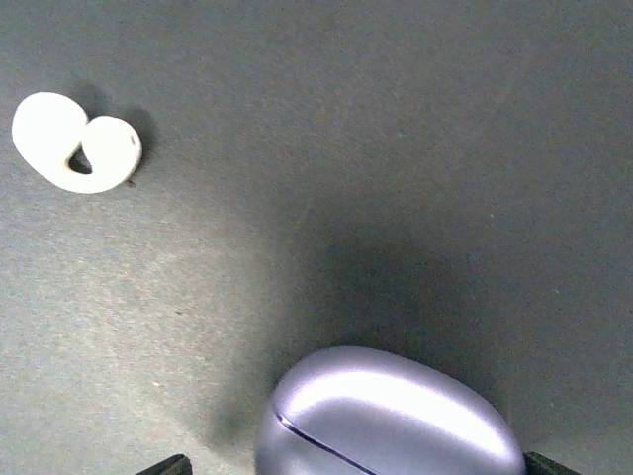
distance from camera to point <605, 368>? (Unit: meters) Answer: 0.109 meters.
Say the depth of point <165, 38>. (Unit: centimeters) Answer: 11.4 centimeters.
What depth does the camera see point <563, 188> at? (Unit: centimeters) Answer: 10.7 centimeters.
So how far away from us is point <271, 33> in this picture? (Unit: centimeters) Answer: 11.1 centimeters.
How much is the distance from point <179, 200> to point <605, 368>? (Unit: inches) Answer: 4.8 inches.
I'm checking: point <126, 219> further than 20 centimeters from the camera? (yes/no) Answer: No.
